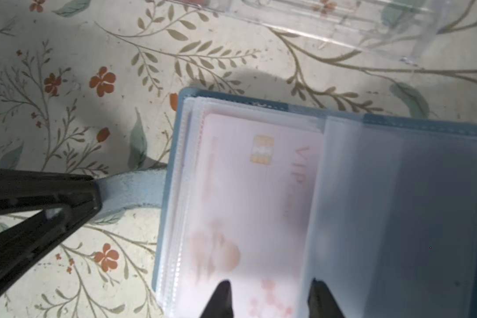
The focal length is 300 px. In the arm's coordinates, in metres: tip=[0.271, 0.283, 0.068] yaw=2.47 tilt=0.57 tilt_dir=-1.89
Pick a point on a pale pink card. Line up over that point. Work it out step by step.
Pale pink card: at (245, 220)
Spot straight below the gripper: (286, 260)
Error right in the image ≈ -0.017 m
Error up in the image ≈ 0.016 m
Image right, in the arm's axes = (cos(yaw), sin(yaw)) = (cos(2.47), sin(2.47)) = (-0.783, 0.622)
Image up, in the arm's axes = (-sin(yaw), cos(yaw)) = (-0.622, -0.783)
Move = error right × image right + error up × image up = -0.017 × (-0.783, 0.622) + 0.016 × (-0.622, -0.783) = (0.003, -0.023) m
New position = tip + move = (0.271, 0.283) + (0.003, -0.023) = (0.274, 0.260) m
Length of the move = √(0.003² + (-0.023)²) = 0.023 m
Lined up before the move (within 0.02 m)? 0.023 ≥ 0.02, so no
